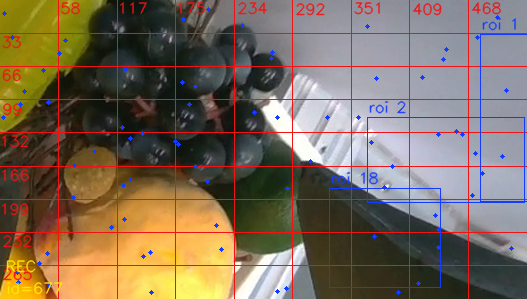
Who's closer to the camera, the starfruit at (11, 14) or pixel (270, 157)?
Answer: starfruit at (11, 14)
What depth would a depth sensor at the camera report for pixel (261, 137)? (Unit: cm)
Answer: 22.2
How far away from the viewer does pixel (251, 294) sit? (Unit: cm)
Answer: 40.6
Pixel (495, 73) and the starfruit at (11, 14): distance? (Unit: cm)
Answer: 20.9
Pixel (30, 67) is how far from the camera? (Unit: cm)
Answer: 18.2
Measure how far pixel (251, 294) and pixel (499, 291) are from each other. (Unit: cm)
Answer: 34.8
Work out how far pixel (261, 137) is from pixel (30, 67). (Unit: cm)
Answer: 9.5
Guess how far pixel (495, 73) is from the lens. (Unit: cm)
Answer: 26.0
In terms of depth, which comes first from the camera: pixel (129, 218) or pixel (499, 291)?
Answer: pixel (499, 291)
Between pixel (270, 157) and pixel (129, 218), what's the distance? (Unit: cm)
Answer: 7.2
